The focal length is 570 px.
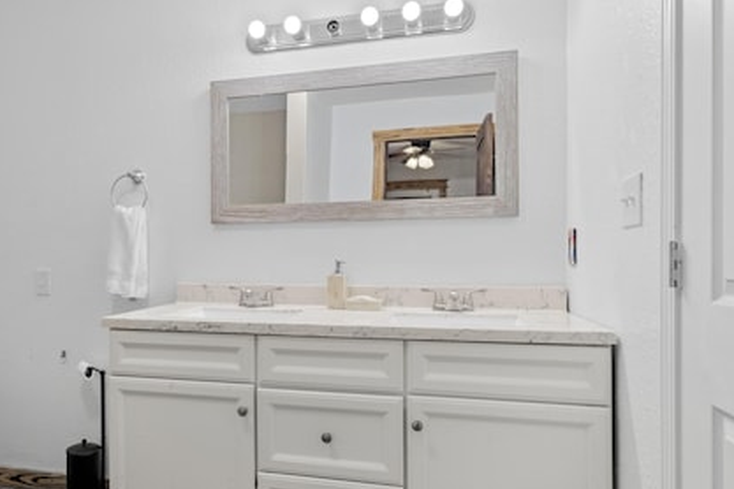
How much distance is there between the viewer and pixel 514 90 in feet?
7.16

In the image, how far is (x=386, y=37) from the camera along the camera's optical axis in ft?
7.43

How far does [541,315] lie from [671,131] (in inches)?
35.7

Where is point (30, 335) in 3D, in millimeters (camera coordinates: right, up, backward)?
(-1549, -417, -2453)

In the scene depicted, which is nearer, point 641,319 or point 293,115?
point 641,319

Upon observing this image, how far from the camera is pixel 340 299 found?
2.16m

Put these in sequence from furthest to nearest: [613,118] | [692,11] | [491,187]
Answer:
[491,187] > [613,118] > [692,11]

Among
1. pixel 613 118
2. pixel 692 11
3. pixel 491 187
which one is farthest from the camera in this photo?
pixel 491 187

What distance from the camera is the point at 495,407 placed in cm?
159

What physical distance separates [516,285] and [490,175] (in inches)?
16.3

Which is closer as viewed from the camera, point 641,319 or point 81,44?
point 641,319

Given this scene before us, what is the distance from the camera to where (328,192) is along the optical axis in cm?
226

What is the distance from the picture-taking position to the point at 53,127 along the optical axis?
8.15 feet

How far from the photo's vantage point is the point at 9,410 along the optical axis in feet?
8.04

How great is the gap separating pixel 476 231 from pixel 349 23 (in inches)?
36.8

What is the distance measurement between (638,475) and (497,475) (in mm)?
340

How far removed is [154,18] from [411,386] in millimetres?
1909

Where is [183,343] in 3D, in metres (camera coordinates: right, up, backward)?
(-0.58, -0.31, -1.73)

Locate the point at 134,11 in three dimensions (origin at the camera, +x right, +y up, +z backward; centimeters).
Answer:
(-102, 102, -246)

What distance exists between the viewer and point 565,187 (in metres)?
2.16

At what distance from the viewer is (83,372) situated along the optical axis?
2.34 meters

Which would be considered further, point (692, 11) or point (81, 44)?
point (81, 44)

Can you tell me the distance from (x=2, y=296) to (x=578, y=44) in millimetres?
2572
